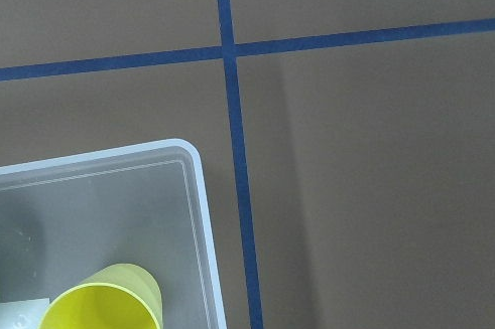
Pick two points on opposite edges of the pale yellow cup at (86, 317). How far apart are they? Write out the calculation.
True size ≈ 7.1 cm
Edges: (42, 317), (161, 317)
Apparent size = 161 - 42 = 119 px
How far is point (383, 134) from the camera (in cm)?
36.3
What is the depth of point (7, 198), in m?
0.363
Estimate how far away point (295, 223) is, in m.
0.363
